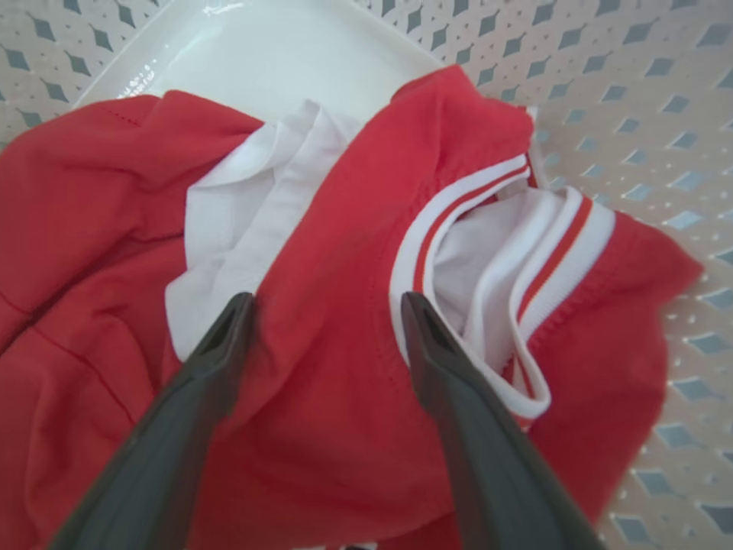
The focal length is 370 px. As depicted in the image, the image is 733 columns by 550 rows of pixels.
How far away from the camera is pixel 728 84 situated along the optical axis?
100mm

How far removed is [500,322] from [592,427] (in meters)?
0.04

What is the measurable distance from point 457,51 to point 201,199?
0.11 meters

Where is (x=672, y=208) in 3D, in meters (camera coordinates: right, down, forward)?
(0.088, -0.019, 0.113)

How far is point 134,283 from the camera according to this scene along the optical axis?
0.13m

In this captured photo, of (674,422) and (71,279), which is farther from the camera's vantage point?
(71,279)

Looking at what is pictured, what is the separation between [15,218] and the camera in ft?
0.35

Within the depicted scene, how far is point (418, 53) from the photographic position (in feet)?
0.48

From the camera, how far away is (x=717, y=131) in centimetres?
10.4

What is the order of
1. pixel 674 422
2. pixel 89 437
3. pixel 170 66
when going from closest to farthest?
pixel 674 422, pixel 89 437, pixel 170 66

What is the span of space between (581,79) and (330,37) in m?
0.09

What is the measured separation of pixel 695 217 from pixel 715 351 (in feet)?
0.12

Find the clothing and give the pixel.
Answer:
(325, 404)

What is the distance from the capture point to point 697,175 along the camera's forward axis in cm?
10.8

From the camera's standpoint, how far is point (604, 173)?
0.13 meters

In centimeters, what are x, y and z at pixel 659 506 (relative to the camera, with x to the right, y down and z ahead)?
(6.7, 5.3, 8.6)

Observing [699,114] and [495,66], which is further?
[495,66]

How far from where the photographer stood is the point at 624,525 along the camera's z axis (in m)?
0.09
